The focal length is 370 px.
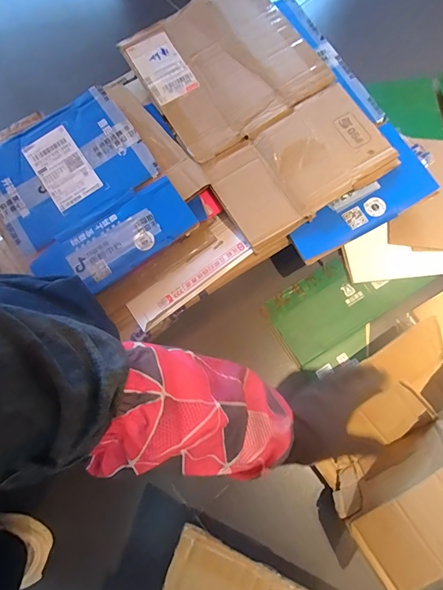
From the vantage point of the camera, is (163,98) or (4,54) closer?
(163,98)

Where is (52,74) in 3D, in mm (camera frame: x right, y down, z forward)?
(-428, -561, 947)

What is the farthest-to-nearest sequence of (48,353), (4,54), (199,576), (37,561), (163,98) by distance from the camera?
(4,54), (163,98), (37,561), (199,576), (48,353)

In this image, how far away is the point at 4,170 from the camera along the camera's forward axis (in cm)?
58.4

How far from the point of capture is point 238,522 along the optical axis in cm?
54.4

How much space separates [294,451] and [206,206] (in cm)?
37.2

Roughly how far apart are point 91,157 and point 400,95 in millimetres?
582

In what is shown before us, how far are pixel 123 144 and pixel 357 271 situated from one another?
429 millimetres

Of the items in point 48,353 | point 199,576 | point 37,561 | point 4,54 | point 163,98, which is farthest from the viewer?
point 4,54

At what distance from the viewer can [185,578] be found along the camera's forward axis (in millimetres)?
339

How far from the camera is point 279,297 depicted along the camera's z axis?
62.8cm

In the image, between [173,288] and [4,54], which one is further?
[4,54]

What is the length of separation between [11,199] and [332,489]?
2.093 ft

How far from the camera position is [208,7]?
0.664 m

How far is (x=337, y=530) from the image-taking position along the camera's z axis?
20.92 inches

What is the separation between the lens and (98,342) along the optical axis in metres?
0.273

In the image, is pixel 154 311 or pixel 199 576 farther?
pixel 154 311

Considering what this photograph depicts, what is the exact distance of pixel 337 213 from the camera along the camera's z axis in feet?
1.885

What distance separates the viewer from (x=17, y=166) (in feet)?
1.919

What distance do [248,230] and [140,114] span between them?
0.898 feet

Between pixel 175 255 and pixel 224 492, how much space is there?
0.367m

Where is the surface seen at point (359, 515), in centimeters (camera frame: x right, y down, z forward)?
(17.3, 27.6, 46.7)

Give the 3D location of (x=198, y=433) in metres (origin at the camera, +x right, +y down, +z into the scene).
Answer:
(-0.018, 0.110, 0.296)
